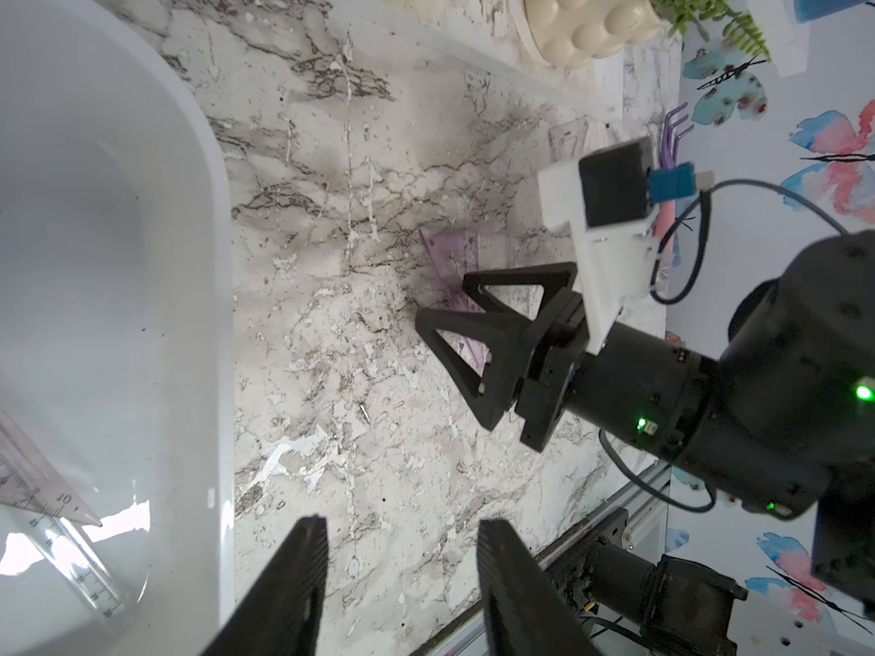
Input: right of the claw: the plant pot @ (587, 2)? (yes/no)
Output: Yes.
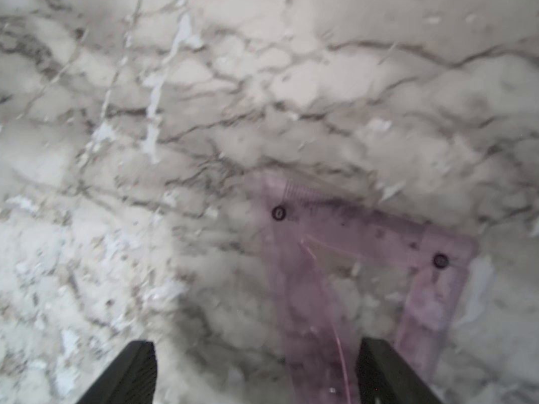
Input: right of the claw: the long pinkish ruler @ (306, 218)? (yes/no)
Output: Yes.
